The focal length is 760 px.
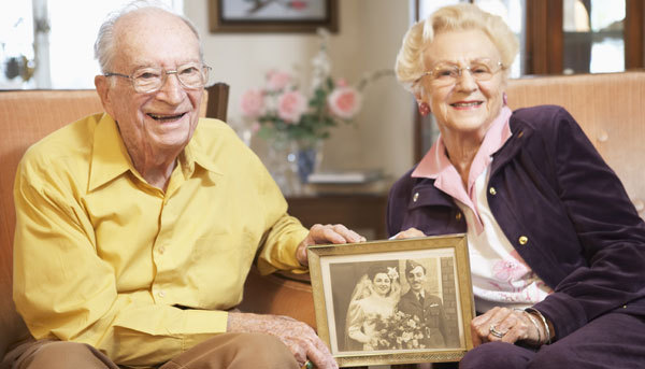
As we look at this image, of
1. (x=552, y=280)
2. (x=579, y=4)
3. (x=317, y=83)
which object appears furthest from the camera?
(x=317, y=83)

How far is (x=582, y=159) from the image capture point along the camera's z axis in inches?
65.3

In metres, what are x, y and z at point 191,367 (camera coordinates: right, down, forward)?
(-0.25, 0.35, 1.44)

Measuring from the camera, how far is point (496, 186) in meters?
1.75

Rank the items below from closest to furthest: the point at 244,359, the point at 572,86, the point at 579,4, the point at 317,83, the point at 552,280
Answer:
the point at 244,359 → the point at 552,280 → the point at 572,86 → the point at 579,4 → the point at 317,83

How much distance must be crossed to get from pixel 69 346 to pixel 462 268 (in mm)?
758

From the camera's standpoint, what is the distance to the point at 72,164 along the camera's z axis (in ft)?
5.36

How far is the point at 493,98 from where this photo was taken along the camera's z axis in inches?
71.4

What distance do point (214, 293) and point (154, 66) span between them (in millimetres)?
528

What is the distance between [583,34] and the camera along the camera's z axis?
2.85m

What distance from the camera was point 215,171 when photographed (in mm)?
1781

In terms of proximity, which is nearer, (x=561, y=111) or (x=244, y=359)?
(x=244, y=359)

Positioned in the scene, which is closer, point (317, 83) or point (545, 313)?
point (545, 313)

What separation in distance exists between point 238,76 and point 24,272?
9.78ft

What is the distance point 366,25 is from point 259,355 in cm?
329

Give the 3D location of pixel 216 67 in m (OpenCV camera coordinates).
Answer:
(-0.61, -0.68, 4.36)

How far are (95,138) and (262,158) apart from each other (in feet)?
8.83

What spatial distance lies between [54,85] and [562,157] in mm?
3305

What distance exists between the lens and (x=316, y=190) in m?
3.86

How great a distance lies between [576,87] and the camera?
209cm

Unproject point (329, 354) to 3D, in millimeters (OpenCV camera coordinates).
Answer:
(14, 338, 1506)

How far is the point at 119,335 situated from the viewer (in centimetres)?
152
